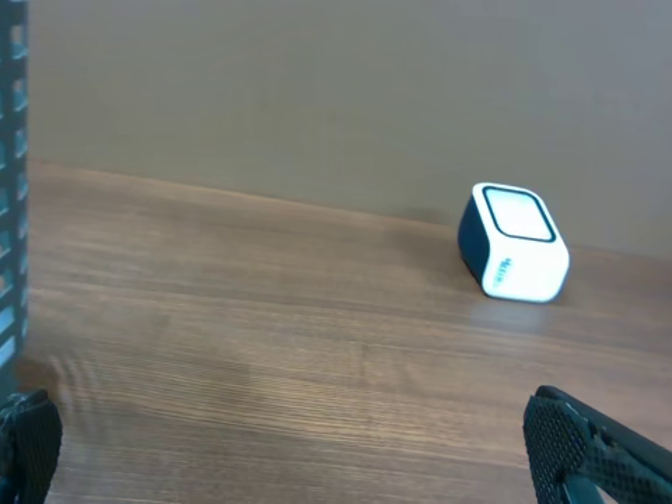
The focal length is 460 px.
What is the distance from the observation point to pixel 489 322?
1.523ft

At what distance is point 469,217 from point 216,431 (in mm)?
386

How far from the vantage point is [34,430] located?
0.079 meters

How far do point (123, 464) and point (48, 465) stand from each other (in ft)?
0.653

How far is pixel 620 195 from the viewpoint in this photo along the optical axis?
0.647 m

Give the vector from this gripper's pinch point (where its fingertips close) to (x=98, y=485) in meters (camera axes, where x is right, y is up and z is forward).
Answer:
(-0.123, -0.096, 0.145)

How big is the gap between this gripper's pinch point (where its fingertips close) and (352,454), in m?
0.226

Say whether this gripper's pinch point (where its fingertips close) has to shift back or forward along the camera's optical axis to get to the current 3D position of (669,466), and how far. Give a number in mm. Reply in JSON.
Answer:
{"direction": "back", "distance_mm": 24}

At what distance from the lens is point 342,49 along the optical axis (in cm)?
53.9

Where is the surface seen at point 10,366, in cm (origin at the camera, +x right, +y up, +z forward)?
(-19.0, -6.7, 24.7)

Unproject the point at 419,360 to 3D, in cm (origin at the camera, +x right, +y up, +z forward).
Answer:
(6.9, -9.2, 39.2)

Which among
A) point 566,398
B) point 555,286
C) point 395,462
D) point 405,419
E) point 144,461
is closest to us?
point 566,398

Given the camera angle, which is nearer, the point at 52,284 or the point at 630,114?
the point at 52,284

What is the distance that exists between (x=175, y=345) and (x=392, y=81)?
403 mm

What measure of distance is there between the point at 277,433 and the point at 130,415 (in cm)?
9.7

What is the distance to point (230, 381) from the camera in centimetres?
32.6

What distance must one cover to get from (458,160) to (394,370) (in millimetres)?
340

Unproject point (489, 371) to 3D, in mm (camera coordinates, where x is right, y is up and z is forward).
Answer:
(130, -102, 399)

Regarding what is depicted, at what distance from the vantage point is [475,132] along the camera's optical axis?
595 millimetres

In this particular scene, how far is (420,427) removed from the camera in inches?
12.93

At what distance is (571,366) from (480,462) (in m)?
0.169

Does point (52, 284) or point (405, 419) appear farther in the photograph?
point (52, 284)

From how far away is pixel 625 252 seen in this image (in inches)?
27.29

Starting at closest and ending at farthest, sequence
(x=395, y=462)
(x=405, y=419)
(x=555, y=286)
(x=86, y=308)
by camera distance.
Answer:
(x=395, y=462)
(x=405, y=419)
(x=86, y=308)
(x=555, y=286)

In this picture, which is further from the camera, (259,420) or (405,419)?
(405,419)

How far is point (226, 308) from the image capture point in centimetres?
39.8

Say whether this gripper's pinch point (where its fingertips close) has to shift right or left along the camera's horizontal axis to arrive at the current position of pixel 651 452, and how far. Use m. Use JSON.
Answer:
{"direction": "right", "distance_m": 0.058}
